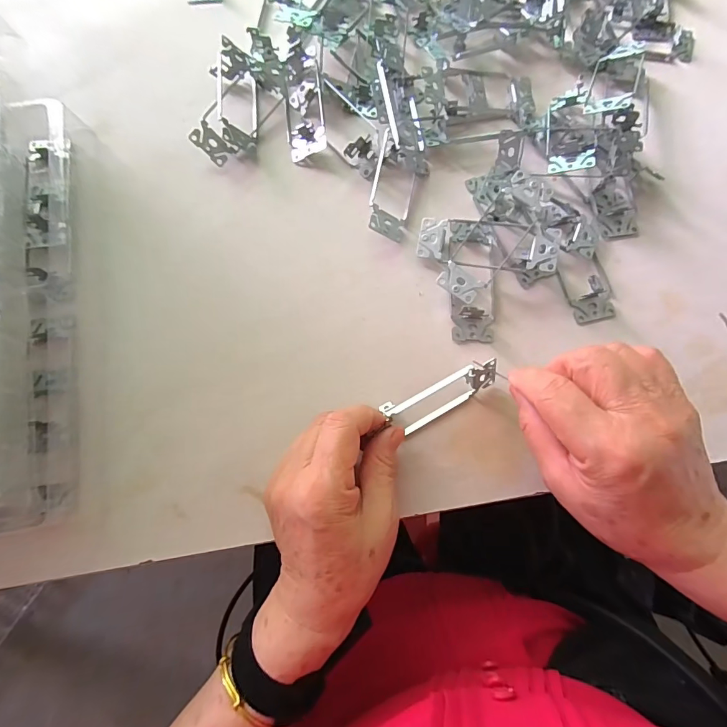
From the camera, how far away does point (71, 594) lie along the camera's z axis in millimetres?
928

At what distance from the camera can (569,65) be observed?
372 mm

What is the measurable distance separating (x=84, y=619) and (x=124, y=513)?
0.92 meters

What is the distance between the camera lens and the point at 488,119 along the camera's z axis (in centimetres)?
36.4

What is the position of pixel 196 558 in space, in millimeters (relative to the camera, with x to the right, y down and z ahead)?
(-390, 454, 935)

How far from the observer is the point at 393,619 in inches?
13.67

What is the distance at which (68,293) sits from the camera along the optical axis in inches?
12.48

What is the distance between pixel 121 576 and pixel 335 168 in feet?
3.37

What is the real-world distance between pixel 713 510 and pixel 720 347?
0.17 metres

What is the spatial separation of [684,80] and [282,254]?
1.342 feet

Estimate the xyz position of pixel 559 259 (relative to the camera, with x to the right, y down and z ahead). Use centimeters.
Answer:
(16.5, -8.7, 33.6)

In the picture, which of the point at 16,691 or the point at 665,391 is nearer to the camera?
the point at 665,391

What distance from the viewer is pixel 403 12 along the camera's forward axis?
373 millimetres

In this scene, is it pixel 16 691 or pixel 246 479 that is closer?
pixel 246 479

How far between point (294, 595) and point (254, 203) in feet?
0.98

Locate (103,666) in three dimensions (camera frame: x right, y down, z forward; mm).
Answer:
(-585, 681, 901)

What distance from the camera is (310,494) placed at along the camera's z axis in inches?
8.83

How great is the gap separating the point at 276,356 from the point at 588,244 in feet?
0.89

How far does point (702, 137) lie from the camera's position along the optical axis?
36.2 cm

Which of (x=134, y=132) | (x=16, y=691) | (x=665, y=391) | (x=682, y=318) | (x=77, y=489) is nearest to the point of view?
(x=665, y=391)

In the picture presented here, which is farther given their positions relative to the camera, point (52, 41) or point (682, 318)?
point (52, 41)

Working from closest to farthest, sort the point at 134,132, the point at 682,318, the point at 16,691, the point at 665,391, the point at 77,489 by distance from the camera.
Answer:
the point at 665,391 < the point at 77,489 < the point at 682,318 < the point at 134,132 < the point at 16,691

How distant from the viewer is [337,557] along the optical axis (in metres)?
0.23
